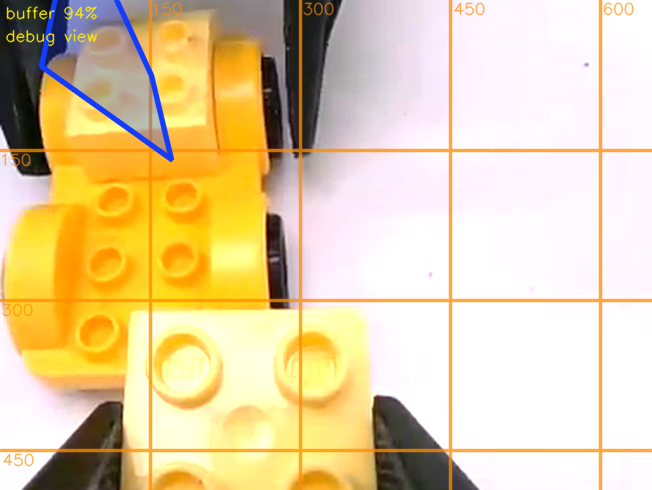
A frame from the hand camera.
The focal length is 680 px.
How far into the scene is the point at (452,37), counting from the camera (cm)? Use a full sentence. The camera's distance to the point at (452,37) comes out to 20.3 centimetres.
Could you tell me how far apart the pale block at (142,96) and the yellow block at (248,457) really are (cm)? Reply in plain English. Straight-line distance, the pale block at (142,96) to the yellow block at (248,457): 8.9 centimetres.
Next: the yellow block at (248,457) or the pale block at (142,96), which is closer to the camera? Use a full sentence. Comparing how far the yellow block at (248,457) and the pale block at (142,96) are from the camera, the nearer is the yellow block.
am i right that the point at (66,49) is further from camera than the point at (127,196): yes
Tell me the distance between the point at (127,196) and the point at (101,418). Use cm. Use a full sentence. Measured in 3D, the distance from the point at (127,196) to the point at (101,418) is 7.5 centimetres.
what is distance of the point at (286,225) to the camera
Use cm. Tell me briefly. The depth at the point at (286,225) is 17.3 centimetres.
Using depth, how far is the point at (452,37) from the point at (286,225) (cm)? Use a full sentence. distance from the point at (452,37) to the point at (286,225) is roughly 8.0 centimetres
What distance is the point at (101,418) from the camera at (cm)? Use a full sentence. The distance from the camera to the point at (101,418) is 8.4 centimetres.
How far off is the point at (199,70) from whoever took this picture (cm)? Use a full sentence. The point at (199,70) has a depth from the camera of 14.7 centimetres.
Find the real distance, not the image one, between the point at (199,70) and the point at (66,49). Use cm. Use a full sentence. The segment joining the point at (199,70) and the point at (66,49) has a length of 6.2 centimetres.
